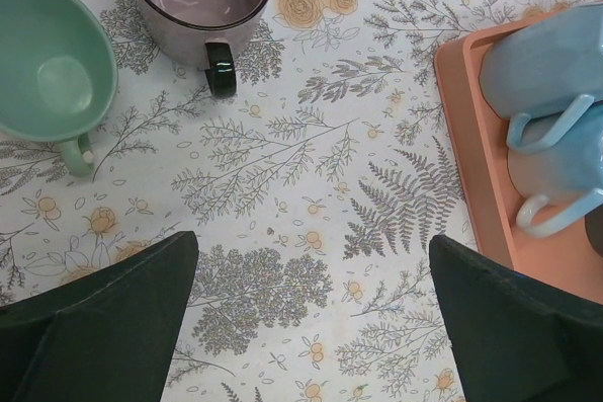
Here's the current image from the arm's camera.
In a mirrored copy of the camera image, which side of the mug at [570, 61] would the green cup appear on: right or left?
Right

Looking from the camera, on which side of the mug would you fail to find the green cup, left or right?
Right

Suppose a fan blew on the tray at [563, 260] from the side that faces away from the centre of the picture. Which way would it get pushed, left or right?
Left

